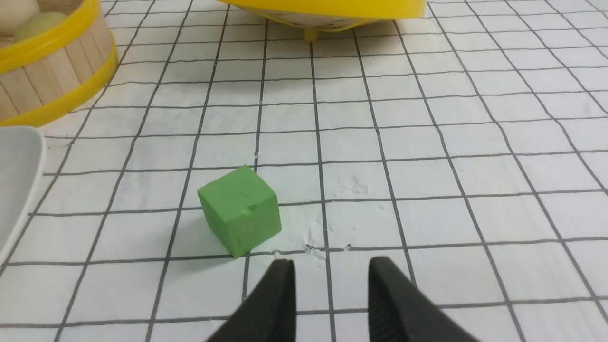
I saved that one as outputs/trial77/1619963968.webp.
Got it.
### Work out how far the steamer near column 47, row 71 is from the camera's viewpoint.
34.6 centimetres

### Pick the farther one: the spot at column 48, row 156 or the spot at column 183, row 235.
The spot at column 48, row 156

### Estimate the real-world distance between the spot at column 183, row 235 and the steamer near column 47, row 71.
19.2 centimetres

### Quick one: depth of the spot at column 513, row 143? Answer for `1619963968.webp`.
33.2 centimetres

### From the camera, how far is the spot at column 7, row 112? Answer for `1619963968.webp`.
33.8 centimetres

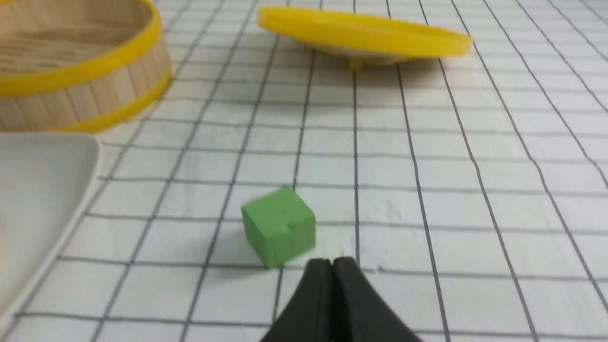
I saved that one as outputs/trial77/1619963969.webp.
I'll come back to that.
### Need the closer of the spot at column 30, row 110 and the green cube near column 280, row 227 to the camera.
The green cube near column 280, row 227

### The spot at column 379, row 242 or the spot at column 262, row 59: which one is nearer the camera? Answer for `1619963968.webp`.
The spot at column 379, row 242

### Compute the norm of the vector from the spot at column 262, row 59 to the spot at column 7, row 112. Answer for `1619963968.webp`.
22.2 centimetres

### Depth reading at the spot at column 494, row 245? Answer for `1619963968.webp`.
26.3 centimetres

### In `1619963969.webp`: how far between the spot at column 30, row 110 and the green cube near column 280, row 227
24.3 centimetres

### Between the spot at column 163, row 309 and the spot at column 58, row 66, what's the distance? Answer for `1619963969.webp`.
30.1 centimetres

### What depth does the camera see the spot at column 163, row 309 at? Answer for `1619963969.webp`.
25.0 centimetres

